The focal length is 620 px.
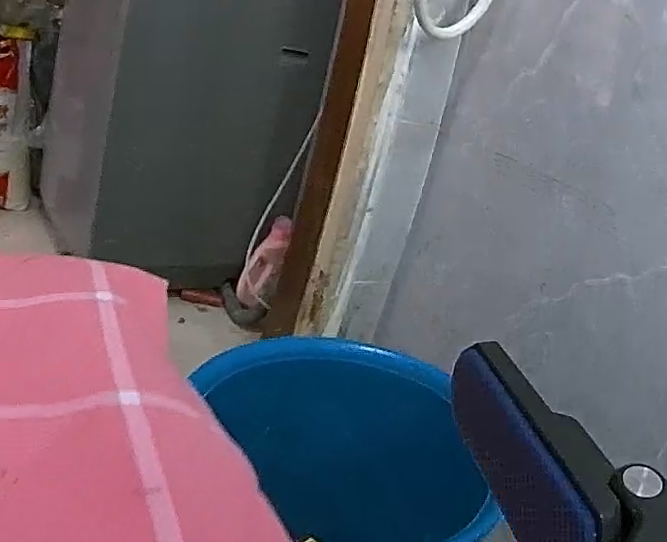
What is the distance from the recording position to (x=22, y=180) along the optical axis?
154.4 cm

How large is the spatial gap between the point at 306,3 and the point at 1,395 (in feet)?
3.786

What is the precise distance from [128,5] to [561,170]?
80.4 centimetres

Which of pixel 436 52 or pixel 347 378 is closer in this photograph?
pixel 347 378

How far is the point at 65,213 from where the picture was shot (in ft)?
4.393

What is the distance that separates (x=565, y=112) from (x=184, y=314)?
2.995ft

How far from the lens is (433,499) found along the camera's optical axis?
21.34 inches

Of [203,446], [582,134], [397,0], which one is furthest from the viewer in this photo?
[397,0]

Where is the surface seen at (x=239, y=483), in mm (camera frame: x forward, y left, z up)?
(273, 39, -100)

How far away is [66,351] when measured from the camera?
0.311 m

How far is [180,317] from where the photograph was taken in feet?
4.388

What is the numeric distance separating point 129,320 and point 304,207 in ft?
2.595

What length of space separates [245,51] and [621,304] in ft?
2.864

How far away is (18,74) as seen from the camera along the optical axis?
142.8 cm

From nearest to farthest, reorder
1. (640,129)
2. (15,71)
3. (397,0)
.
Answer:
(640,129), (397,0), (15,71)

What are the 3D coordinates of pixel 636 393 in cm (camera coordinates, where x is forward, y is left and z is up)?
(72.8, -40.4, -17.0)

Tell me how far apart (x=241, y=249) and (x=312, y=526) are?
2.873 feet

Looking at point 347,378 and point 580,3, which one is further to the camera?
point 580,3

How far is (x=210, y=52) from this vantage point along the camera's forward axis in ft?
3.775

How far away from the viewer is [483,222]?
0.963m

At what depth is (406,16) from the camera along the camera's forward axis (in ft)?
3.020

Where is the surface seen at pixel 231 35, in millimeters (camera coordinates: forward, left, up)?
(1161, 196, 474)

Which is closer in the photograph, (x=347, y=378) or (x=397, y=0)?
(x=347, y=378)
